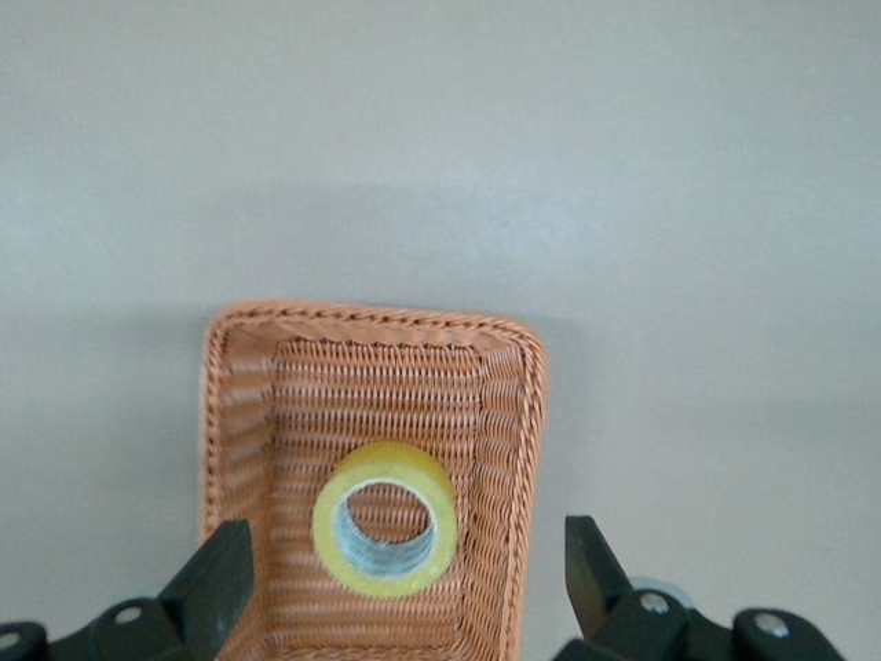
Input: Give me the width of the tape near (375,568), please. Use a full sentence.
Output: The real width of the tape near (375,568) is roughly 108 millimeters.
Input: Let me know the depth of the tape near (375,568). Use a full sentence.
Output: Seen from the camera, the tape near (375,568) lies at a depth of 421 millimeters.
